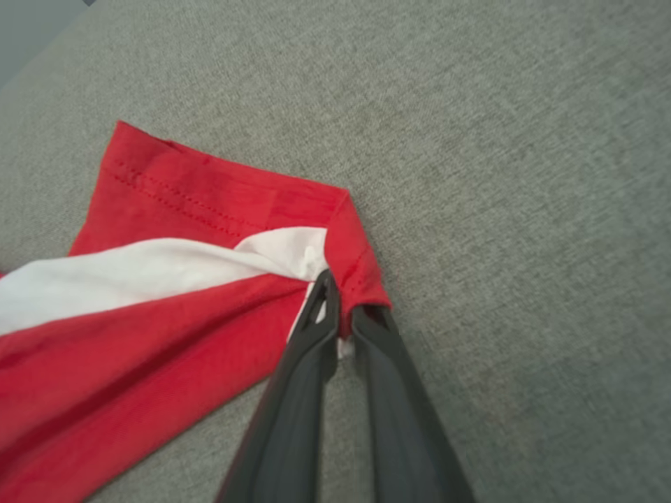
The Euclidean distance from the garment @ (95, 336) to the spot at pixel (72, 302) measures 1.5 centimetres.
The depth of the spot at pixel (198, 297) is 10.8 centimetres.
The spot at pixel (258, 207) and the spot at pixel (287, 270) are 2.6 centimetres apart.
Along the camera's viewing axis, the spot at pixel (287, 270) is 10.4 centimetres out.
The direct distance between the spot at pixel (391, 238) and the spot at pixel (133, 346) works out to 8.9 centimetres.
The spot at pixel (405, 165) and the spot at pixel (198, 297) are 7.6 centimetres apart.
